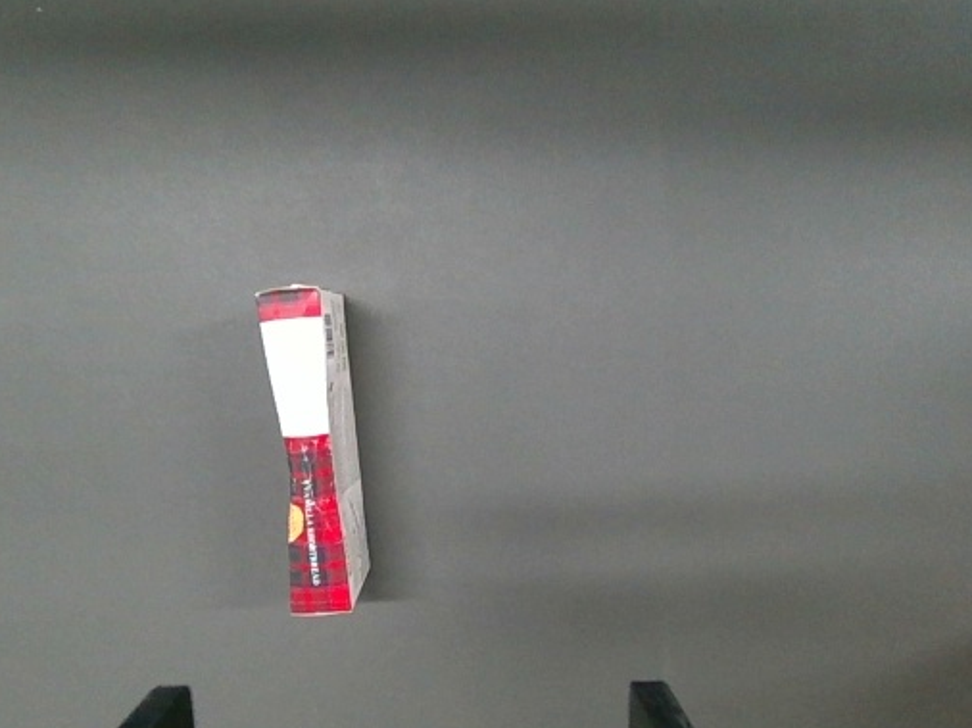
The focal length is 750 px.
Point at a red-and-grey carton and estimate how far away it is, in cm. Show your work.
Pixel: (314, 454)
Edges: (298, 284), (334, 613)
Size in the image = sqrt((334 - 298)^2 + (613 - 284)^2) = 331 px
Real size ≈ 21.4 cm
Distance = focal length * real size / size in the image = 750 * 21.4 / 331 = 48.5 cm
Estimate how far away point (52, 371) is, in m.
0.523
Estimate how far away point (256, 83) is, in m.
0.488
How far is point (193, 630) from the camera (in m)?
0.562
